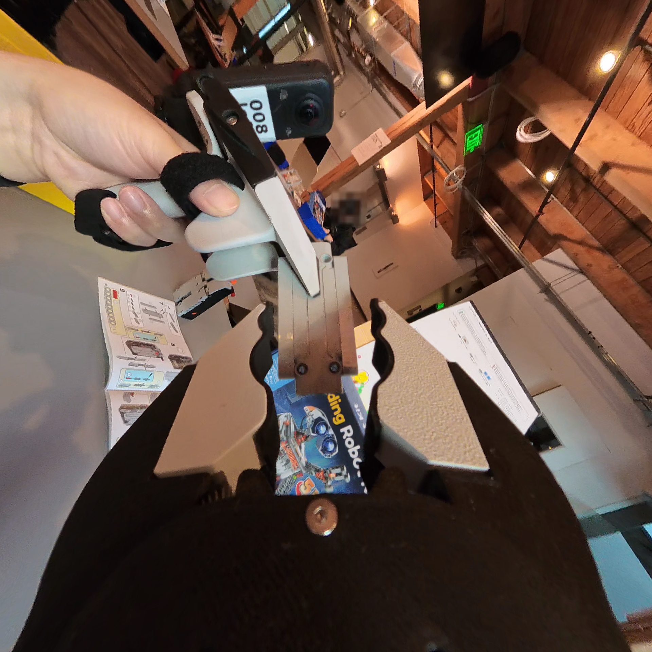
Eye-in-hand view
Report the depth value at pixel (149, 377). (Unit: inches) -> 15.0 inches
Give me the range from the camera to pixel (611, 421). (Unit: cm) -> 344.5 centimeters
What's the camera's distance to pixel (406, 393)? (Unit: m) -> 0.081 meters
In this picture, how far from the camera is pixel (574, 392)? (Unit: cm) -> 364.3 centimeters
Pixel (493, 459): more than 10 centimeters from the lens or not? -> No
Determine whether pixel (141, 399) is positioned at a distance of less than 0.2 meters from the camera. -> No
